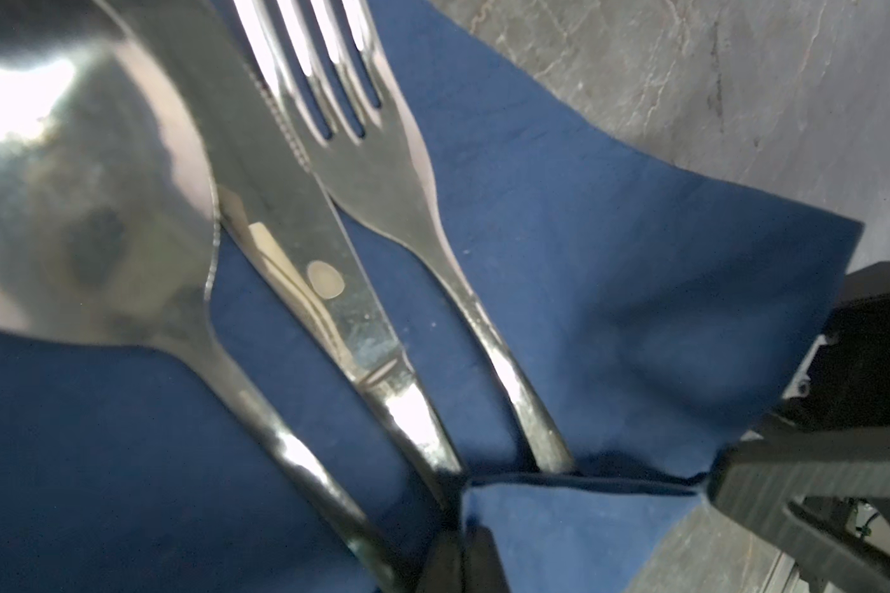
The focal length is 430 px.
> Which should be considered closer to the gripper's fingertips, the spoon at 28,203 or the napkin at 79,545?
the napkin
> In the camera frame, which vertical direction should the end effector take to reach the fork at 372,166: down or up?
up
> The spoon at 28,203 is the destination. Which way should the fork at 372,166 be pushed: left or right?
left
> versus the spoon at 28,203, is the fork at 372,166 farther or closer in camera depth?
farther
